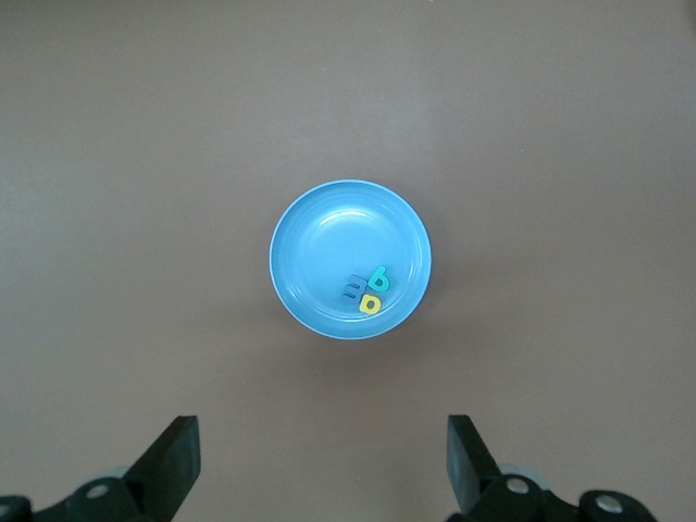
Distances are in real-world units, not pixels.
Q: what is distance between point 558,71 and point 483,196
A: 6.7 in.
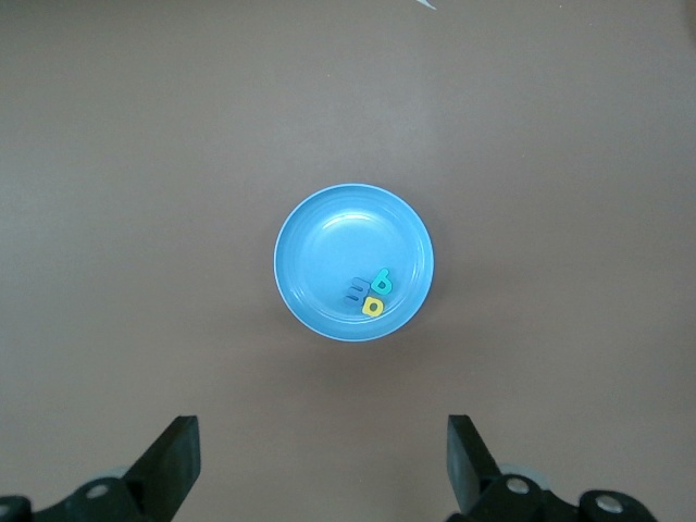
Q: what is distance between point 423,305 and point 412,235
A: 3.7 in.
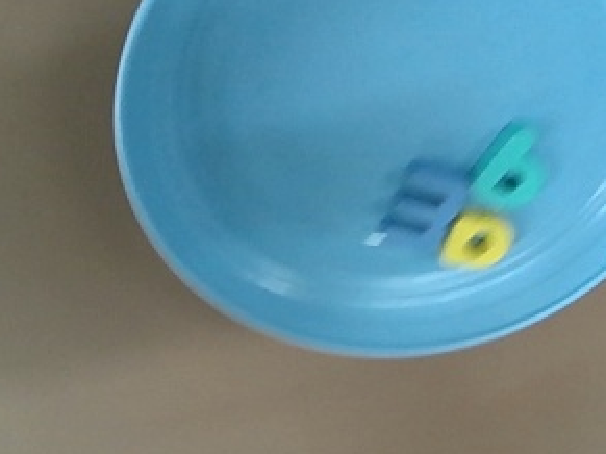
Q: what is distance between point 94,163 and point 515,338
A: 7.7 in.
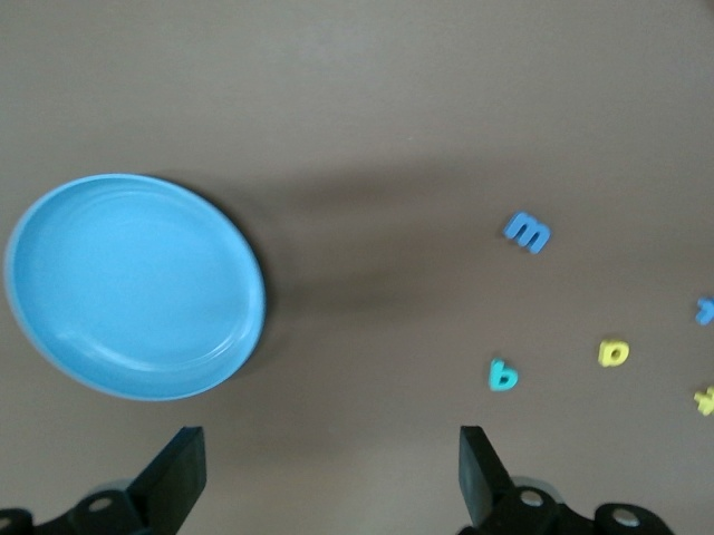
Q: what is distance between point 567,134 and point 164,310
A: 14.4 in.
